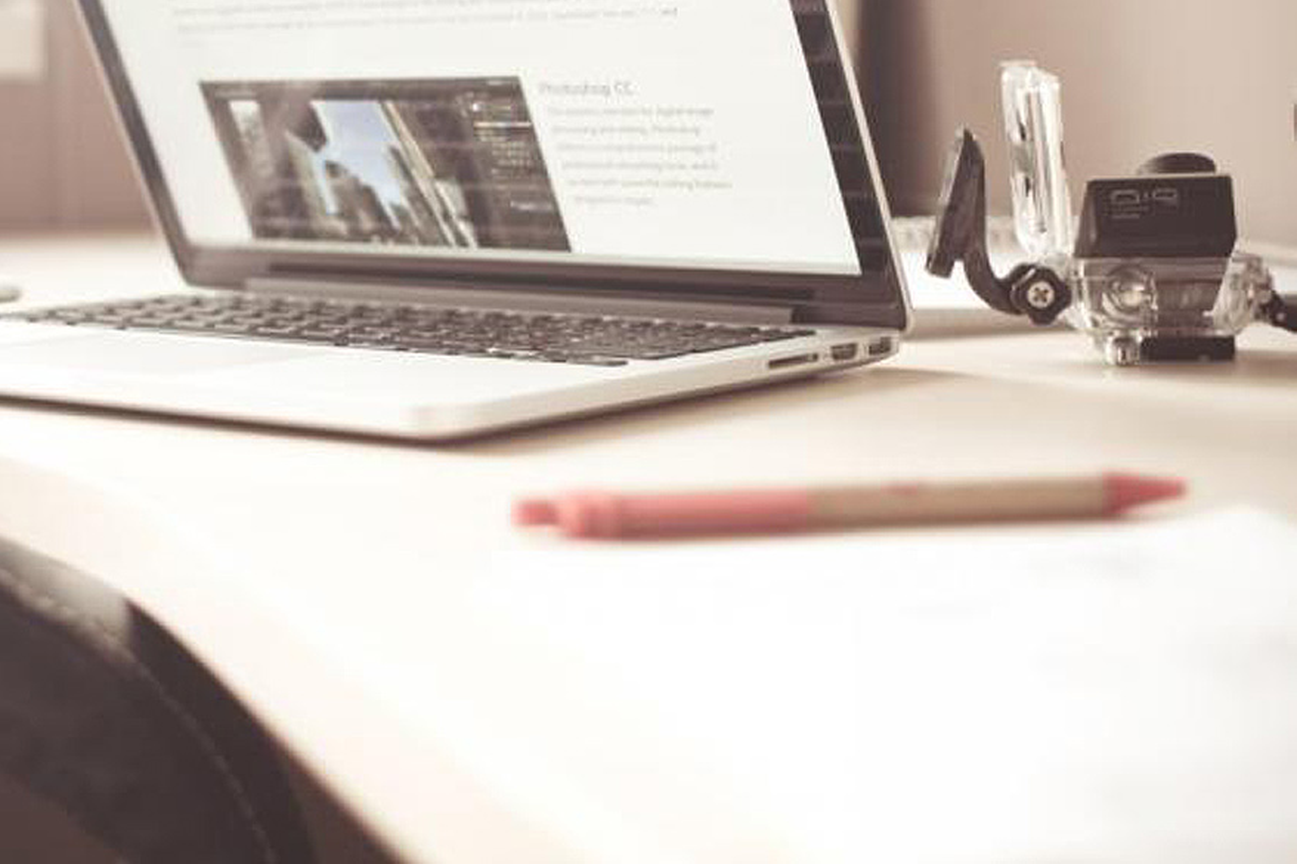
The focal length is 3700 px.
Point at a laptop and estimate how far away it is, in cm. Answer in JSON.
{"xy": [445, 86], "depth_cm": 125.3}
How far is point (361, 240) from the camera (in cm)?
131.7
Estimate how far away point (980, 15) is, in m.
1.617
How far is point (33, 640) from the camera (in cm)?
95.7
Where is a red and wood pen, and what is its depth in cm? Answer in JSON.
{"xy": [845, 508], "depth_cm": 89.8}
